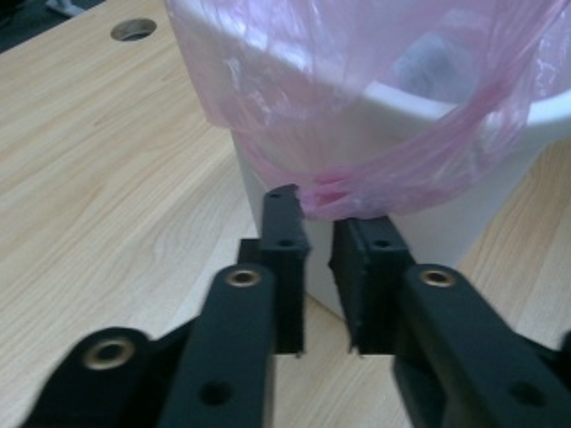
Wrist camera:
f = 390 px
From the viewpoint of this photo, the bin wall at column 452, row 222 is 13.2 cm away.
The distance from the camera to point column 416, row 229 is 13.6 cm.
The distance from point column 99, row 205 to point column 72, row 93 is 14.7 cm.
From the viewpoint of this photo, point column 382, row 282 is 8.2 cm away.
